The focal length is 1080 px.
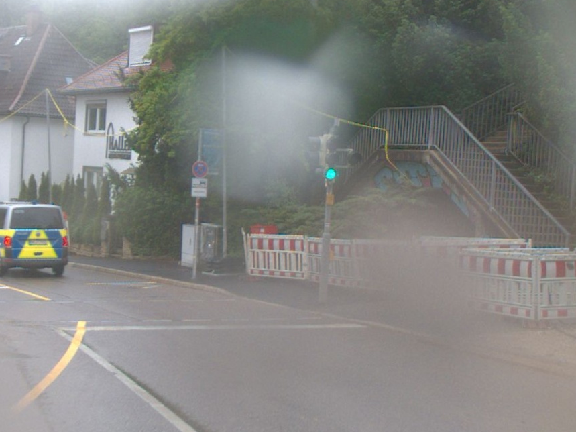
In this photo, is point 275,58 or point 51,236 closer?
point 51,236

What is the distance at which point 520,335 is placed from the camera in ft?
52.6

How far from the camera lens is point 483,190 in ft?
80.3

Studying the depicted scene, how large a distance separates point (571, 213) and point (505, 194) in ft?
4.92

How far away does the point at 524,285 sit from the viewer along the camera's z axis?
19.5 meters

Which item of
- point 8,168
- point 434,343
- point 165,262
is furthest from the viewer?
point 8,168

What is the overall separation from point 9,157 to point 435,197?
2796 centimetres

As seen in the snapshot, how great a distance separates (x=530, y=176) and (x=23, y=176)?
3249cm

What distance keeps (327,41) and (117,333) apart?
21.6m

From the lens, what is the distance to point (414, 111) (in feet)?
102

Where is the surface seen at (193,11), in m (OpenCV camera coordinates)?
(-2.59, -5.36, 29.71)

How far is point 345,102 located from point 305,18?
3123mm

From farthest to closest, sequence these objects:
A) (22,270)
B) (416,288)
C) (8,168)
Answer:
1. (8,168)
2. (22,270)
3. (416,288)

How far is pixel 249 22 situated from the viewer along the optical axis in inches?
1197

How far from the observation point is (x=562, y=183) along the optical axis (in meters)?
25.8

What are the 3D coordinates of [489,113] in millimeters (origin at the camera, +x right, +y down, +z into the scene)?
(5327, -2594, 29704)

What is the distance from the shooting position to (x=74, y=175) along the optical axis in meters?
47.4

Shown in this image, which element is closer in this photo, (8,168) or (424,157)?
(424,157)

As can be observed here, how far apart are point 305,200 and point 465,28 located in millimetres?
6332

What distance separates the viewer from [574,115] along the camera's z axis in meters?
23.9

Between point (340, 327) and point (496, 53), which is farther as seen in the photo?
point (496, 53)

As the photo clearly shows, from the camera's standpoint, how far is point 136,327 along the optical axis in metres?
16.4

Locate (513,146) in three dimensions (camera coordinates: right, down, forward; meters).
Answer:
(5.44, -1.61, 27.08)
